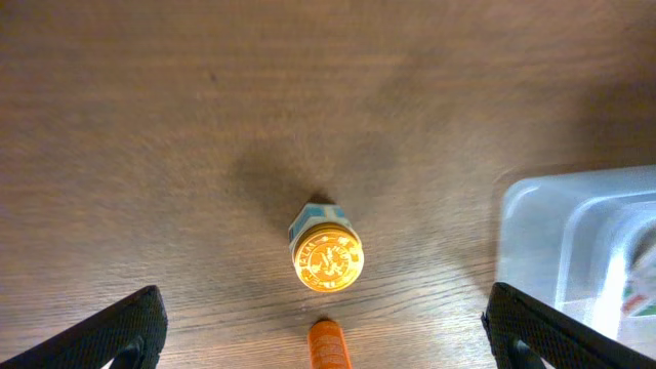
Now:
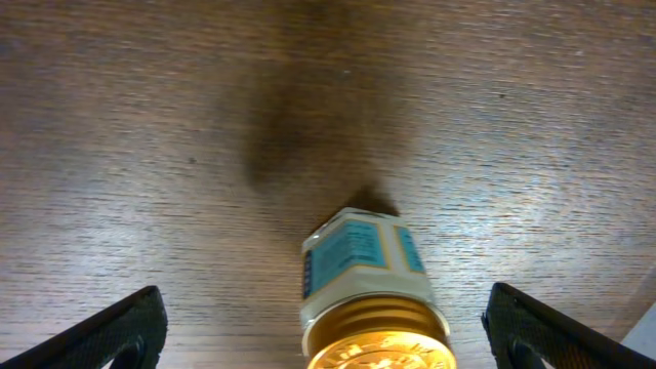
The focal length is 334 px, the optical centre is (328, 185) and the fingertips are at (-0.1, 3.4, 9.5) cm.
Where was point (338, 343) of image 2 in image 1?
[306, 242]
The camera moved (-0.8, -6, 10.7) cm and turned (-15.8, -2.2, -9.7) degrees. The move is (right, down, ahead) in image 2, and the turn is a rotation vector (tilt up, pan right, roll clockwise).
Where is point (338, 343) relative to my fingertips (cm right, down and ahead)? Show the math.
Match in image 1: (306, 242)
Lens distortion: small
Corrected for the turn = (306, 242) rotated by (15.8, 2.2, 9.7) degrees = (318, 146)
Shift in y = 146 - 343 = -197 px
Pixels from centre = 146 - 185 = -39 px
Depth = (focal length · move down - pixels from centre · move ahead) / shift = (334 · (-6) - (-39) · 10.7) / (-197) = (-2004 - (-417.3)) / (-197) = -1586.7 / (-197) = 8.1 cm
Right of the camera = (x - centre x) · depth / focal length = (338 - 328) · 8.1 / 334 = 0.2 cm
Down from the camera = (y - centre y) · depth / focal length = (343 - 185) · 8.1 / 334 = 3.8 cm
Offset = (right, down, depth) - fingertips = (0.2, 3.8, 8.1) - (-0.1, 3.4, 9.5) = (0.3, 0.4, -1.4) cm
Between the fingers? yes
